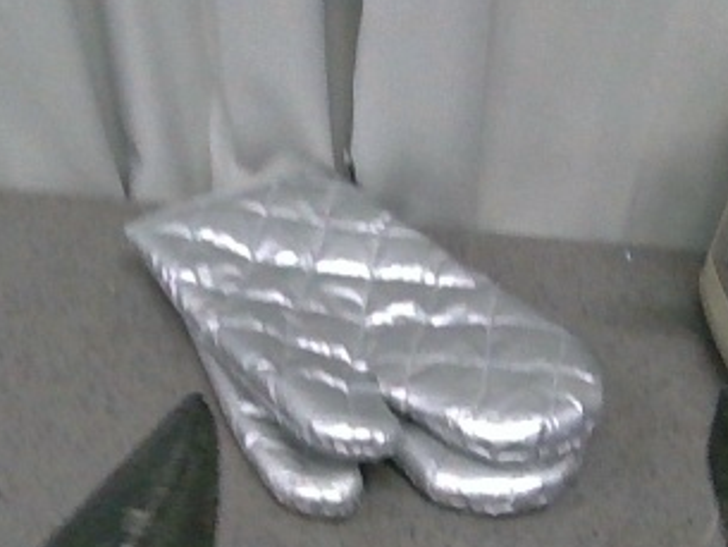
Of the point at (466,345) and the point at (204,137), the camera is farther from the point at (204,137).
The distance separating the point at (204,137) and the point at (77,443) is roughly 24 cm.
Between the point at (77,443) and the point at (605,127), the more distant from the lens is the point at (605,127).
